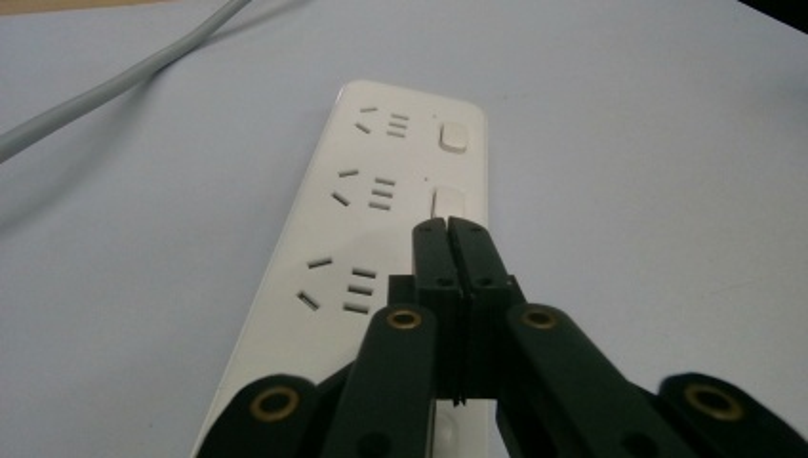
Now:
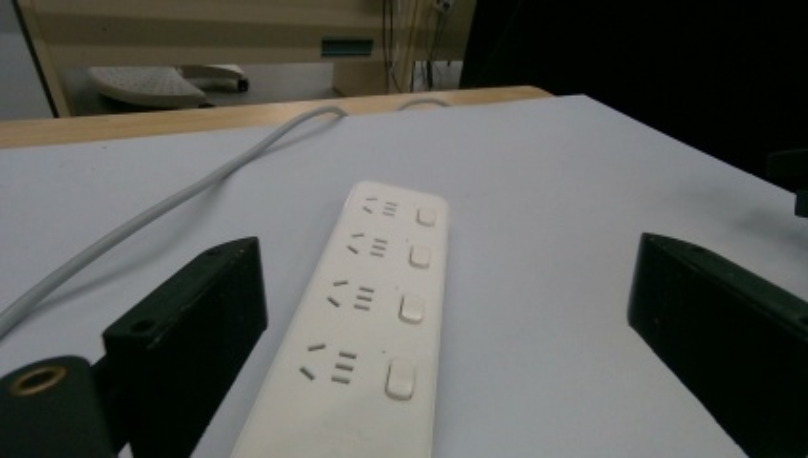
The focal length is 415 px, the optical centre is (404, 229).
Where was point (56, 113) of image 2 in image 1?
out of view
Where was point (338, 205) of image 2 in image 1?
[321, 116]
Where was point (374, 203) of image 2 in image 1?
[373, 116]
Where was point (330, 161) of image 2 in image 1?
[310, 49]
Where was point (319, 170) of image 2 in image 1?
[293, 63]
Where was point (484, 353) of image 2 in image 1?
hidden
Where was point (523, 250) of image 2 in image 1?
[584, 181]
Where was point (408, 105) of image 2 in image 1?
out of view
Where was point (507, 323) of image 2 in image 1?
[572, 298]
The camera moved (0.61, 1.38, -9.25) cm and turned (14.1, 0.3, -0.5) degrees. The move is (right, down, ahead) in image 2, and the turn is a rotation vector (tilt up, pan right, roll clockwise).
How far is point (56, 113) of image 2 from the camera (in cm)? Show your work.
In image 1: out of view, so can't triangulate
Estimated depth ≈ 117.3 cm
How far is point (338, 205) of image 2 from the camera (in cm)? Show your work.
In image 1: (321, 116)
Lens distortion: small
Corrected for the turn = (321, 116) rotated by (-14.1, -0.3, 0.5) degrees = (322, 220)
Disparity in x = 322 - 338 = -16 px
Pixels from centre = 322 - 404 = -82 px
Depth = (focal length × move right - pixels from centre × move ahead) / disparity = (415 × 0.61 - (-82) × (-9.25)) / (-16) = (253.15 - 758.5) / (-16) = -505.35 / (-16) = 31.6 cm
